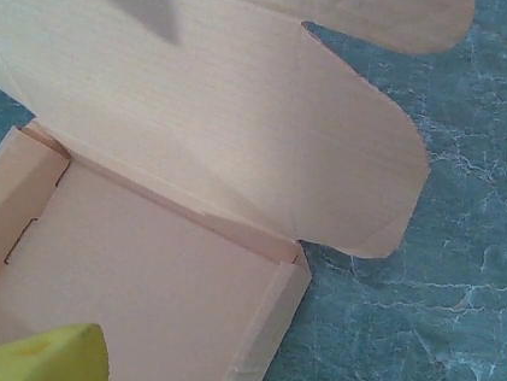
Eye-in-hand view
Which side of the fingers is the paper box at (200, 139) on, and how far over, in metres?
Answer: Close to 0.037 metres left.
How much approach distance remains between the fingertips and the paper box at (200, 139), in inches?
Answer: About 3.2 inches, forward only.
